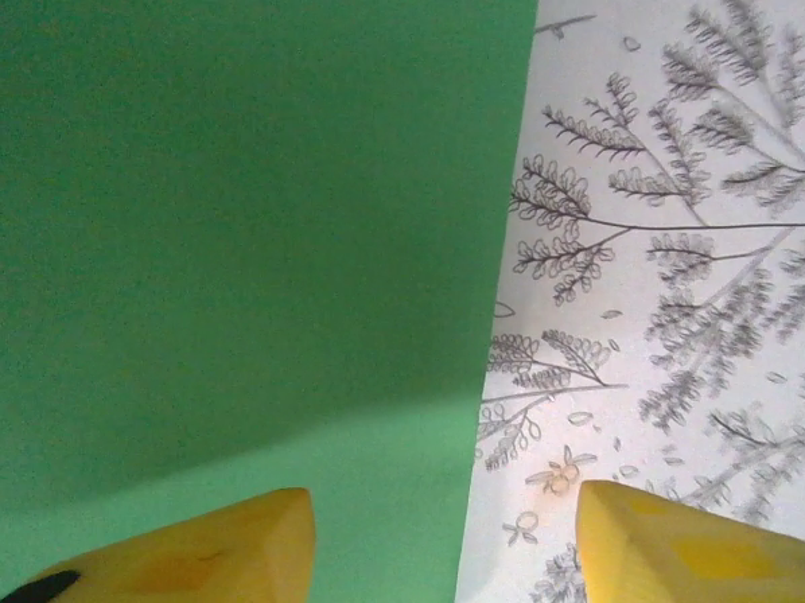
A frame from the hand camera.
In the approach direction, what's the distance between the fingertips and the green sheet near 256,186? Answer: 3.0 centimetres
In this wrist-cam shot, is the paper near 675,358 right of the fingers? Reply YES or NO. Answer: YES
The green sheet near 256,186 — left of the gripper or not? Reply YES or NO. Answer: YES
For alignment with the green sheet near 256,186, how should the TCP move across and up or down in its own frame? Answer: left 3.5 centimetres, then up 5.1 centimetres
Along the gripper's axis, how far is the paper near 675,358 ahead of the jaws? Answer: 4.9 centimetres
